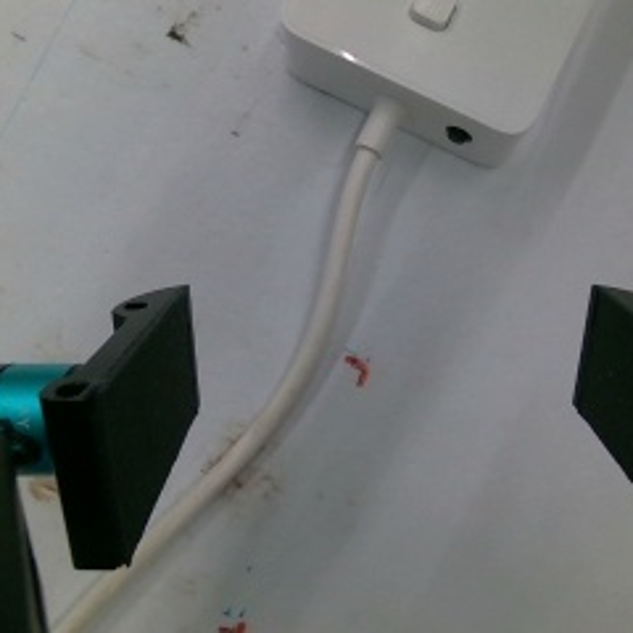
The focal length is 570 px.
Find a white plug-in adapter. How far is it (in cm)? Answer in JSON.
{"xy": [462, 59], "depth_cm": 17.3}
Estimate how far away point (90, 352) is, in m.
0.199
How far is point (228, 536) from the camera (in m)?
0.194
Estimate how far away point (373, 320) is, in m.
0.198
